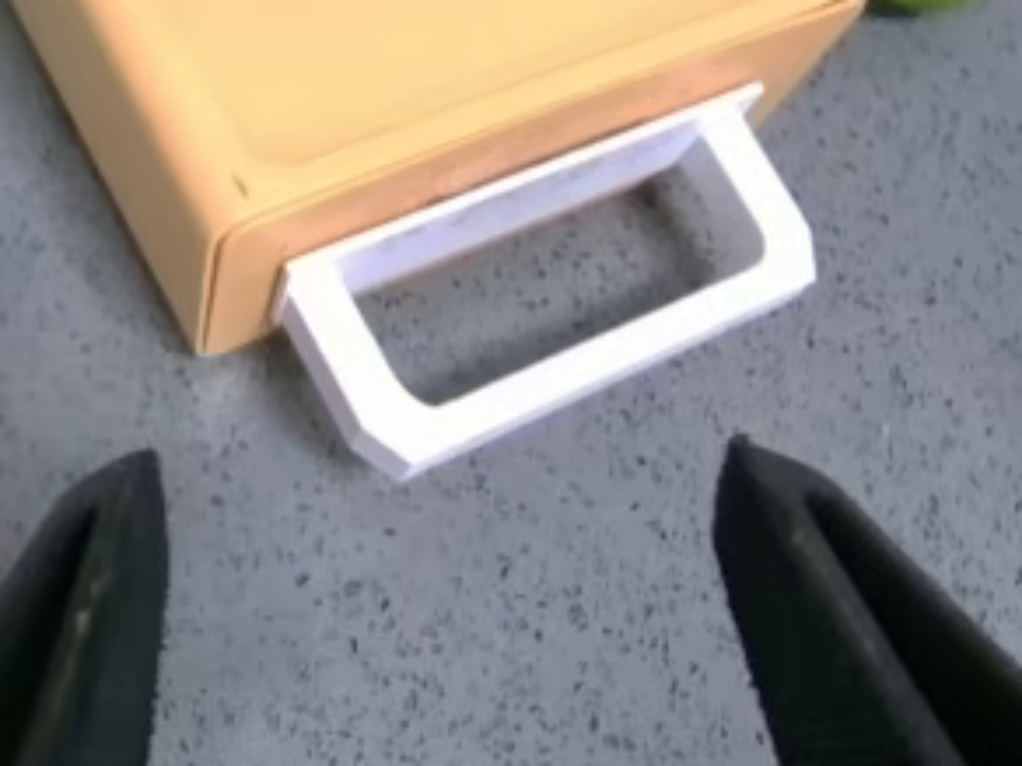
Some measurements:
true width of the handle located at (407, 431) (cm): 6.0
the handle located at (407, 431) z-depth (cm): 27.8
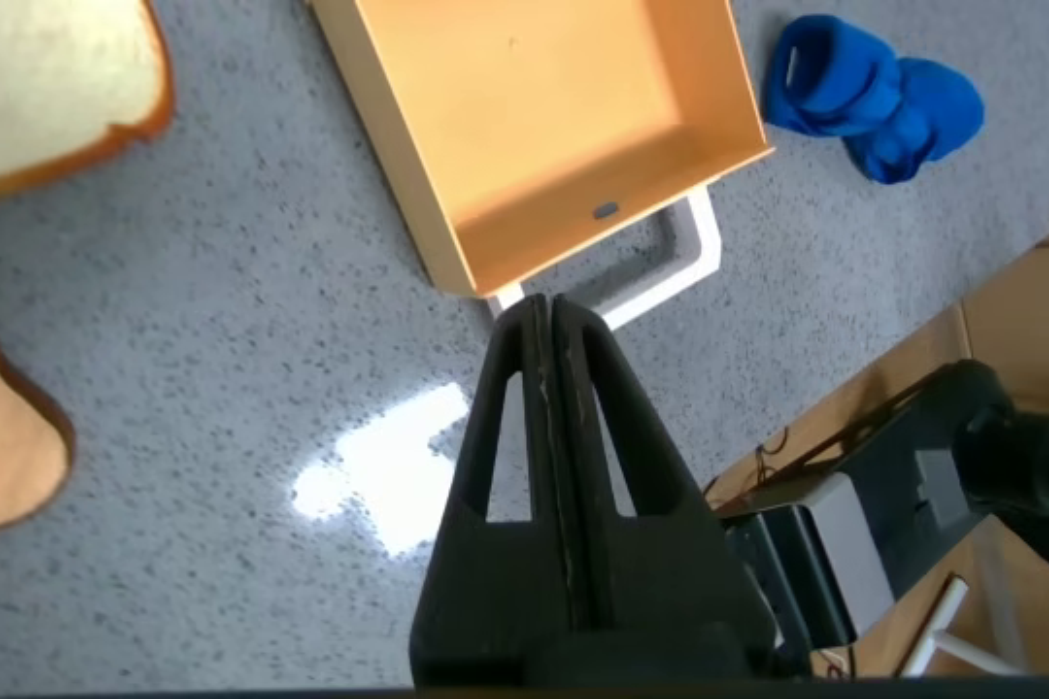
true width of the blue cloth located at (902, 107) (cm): 7.3
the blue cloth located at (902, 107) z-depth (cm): 41.4
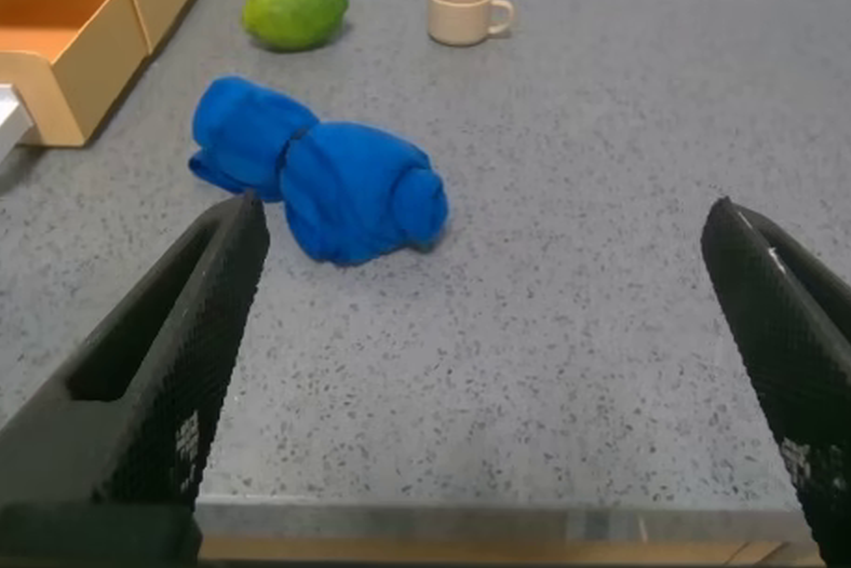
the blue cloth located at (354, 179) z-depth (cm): 32.1
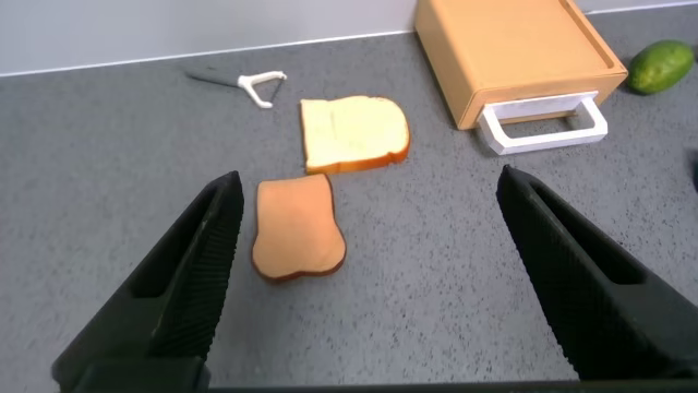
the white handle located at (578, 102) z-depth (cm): 43.7
